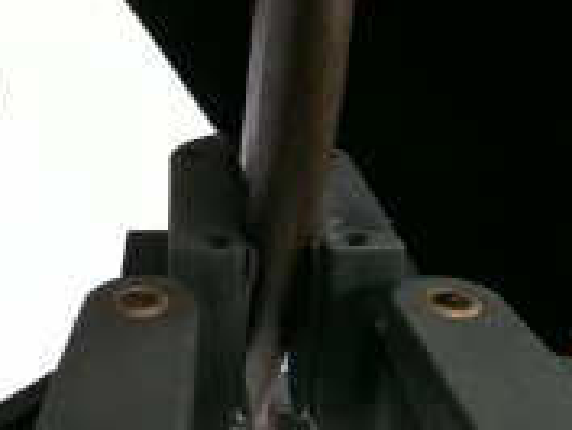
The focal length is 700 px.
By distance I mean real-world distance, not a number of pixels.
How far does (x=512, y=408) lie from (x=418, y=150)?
106.2cm

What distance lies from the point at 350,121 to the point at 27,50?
0.765 metres

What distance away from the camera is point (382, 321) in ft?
0.276

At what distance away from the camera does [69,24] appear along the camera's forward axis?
492 mm

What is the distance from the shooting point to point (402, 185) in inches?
44.25

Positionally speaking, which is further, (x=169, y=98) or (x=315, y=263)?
(x=169, y=98)

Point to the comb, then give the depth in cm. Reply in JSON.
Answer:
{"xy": [298, 85], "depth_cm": 8.0}

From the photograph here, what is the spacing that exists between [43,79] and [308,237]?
0.385m

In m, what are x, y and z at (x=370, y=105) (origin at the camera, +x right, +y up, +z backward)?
(0.129, 0.175, -1.130)

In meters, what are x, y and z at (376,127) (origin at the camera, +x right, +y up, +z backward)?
(0.139, 0.139, -1.132)

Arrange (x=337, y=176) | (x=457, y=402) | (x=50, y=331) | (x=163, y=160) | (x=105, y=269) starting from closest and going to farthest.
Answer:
1. (x=457, y=402)
2. (x=337, y=176)
3. (x=50, y=331)
4. (x=105, y=269)
5. (x=163, y=160)

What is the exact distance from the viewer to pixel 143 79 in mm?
528

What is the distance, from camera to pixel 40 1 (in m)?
0.478

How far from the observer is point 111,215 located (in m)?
0.402

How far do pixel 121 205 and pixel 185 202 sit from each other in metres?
0.331

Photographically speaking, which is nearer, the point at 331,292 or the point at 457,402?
the point at 457,402

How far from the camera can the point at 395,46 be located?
1.099 metres

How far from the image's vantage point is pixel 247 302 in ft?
0.299
